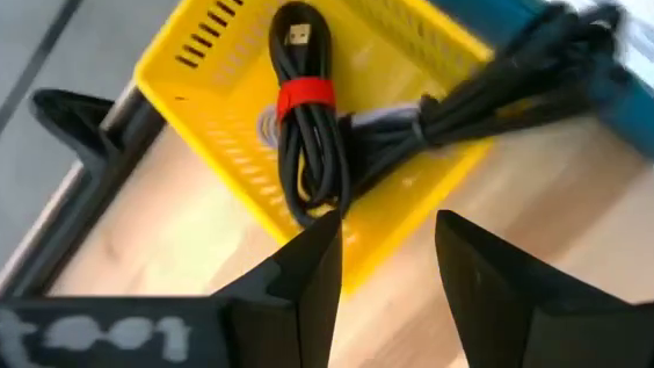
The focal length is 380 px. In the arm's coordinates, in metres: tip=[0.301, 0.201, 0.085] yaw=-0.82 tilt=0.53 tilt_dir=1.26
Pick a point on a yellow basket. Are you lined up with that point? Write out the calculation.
Yellow basket: at (217, 78)
Spot straight below the gripper: (406, 224)
Gap right in the image ~ -0.109 m
Gap up in the image ~ 0.076 m
Image right, in the arm's axes = (cos(yaw), sin(yaw)) = (cos(-0.82), sin(-0.82)) = (0.682, -0.731)
Image up, in the arm's axes = (-sin(yaw), cos(yaw)) = (0.731, 0.682)
Move = gap right * image right + gap up * image up = -0.109 * (0.682, -0.731) + 0.076 * (0.731, 0.682) = (-0.019, 0.132) m
Target = tip + move = (0.301, 0.201) + (-0.019, 0.132) = (0.282, 0.333) m
Length of the move = sqrt((-0.019)**2 + 0.132**2) = 0.133 m
Lined up (within 0.02 m)? 0.133 >= 0.02, so no
